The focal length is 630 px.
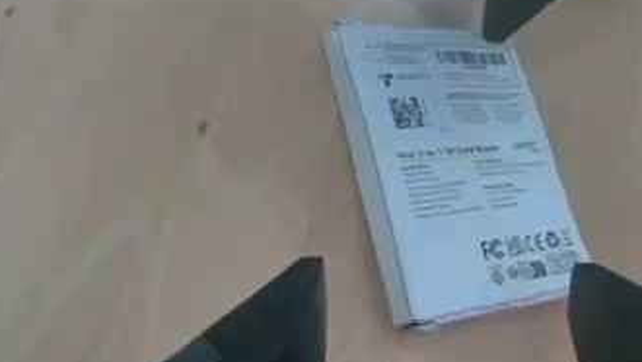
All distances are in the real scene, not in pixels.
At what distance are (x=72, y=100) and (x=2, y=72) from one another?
0.021 meters

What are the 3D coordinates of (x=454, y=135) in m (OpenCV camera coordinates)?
(0.051, -0.017, 0.237)

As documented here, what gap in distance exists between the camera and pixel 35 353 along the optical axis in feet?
0.584

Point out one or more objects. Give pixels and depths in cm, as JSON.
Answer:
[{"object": "packet", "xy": [450, 166], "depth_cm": 23.1}]

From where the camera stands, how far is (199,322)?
195 mm

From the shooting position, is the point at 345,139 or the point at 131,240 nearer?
the point at 131,240

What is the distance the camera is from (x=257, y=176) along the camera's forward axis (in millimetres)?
219

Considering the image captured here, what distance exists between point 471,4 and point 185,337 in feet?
0.634

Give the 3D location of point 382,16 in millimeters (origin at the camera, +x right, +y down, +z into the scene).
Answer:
(26, -69, 266)

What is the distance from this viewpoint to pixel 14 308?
0.592ft

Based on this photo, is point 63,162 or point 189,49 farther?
point 189,49

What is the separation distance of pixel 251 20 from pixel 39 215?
0.334 ft

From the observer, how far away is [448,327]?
0.734 feet

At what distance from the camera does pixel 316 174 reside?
227 millimetres

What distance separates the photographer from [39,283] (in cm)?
18.4

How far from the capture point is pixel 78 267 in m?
0.190

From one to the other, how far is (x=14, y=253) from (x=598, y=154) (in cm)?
23.8
